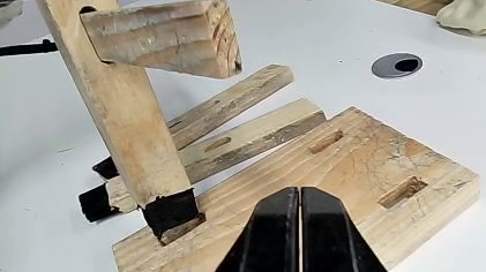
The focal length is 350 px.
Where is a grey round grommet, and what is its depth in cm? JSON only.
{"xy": [397, 65], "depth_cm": 43.2}
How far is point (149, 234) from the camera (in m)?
0.275
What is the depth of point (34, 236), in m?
0.332
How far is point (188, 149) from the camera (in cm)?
37.5
